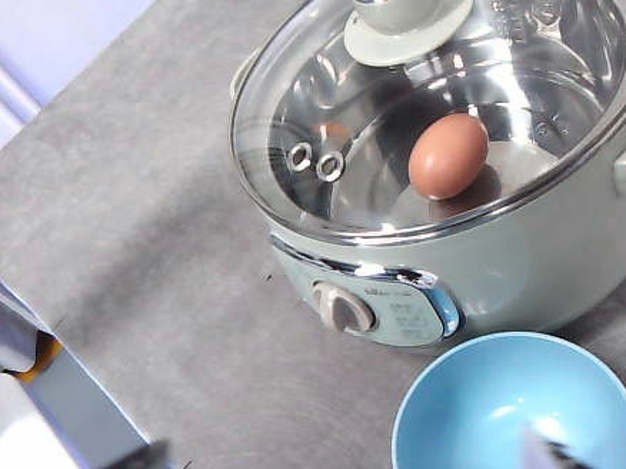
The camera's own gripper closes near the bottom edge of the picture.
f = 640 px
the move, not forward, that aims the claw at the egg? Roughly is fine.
The move is 6 centimeters to the right and 3 centimeters up.
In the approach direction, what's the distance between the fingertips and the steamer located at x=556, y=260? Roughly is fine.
Roughly 20 centimeters.
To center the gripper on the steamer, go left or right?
Should be right.
